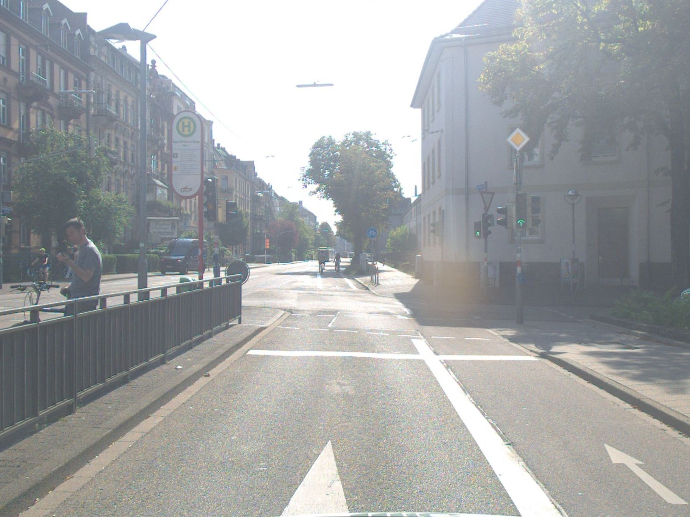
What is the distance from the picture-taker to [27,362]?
5335 mm

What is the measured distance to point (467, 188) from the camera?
29.9 m

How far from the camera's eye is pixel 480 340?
13589mm

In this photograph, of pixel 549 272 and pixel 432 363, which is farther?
pixel 549 272

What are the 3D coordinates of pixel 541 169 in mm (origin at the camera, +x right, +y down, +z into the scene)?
(8184, -3550, 28733)

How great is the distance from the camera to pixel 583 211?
1103 inches

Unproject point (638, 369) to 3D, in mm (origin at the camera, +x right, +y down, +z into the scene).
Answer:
(3946, 1415, 9224)

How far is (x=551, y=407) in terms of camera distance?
736cm

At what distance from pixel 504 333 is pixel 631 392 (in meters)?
6.95

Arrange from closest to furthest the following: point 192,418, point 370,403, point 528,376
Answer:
1. point 192,418
2. point 370,403
3. point 528,376

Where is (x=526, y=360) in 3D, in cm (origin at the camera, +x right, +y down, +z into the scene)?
(279, 150, 1062)

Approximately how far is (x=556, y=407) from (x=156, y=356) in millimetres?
4778

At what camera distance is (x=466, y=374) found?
9.48 meters

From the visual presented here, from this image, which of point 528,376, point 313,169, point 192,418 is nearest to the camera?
point 192,418

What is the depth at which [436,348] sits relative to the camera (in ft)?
39.9

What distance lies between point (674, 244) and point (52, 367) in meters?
22.0

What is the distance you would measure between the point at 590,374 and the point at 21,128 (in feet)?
150

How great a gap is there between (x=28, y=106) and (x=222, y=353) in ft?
143

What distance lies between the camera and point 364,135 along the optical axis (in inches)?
2780

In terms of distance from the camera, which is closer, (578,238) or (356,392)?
(356,392)

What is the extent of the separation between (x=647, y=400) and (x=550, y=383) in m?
1.54

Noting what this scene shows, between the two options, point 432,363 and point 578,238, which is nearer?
point 432,363

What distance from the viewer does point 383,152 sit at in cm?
7011
